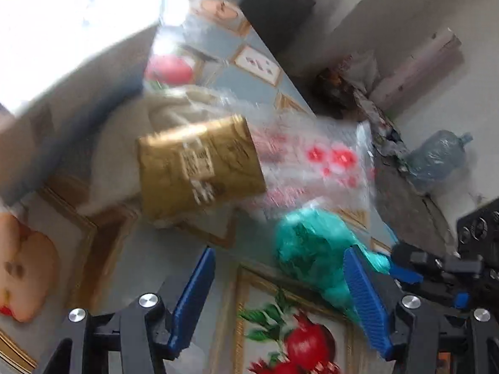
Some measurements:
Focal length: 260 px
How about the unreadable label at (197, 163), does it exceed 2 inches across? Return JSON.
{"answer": false}
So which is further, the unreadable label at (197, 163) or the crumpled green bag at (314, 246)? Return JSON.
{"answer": "crumpled green bag"}
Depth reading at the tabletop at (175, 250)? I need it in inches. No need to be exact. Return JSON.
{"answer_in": 6}
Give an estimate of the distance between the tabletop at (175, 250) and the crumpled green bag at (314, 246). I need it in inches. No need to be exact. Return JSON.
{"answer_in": 4}
